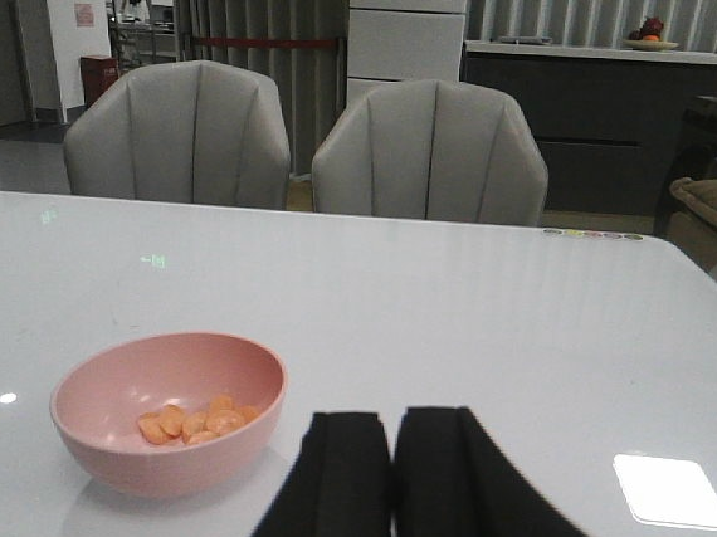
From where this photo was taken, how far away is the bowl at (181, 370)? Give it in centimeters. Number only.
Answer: 43.4
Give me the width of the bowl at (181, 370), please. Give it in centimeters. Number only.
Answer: 12.7
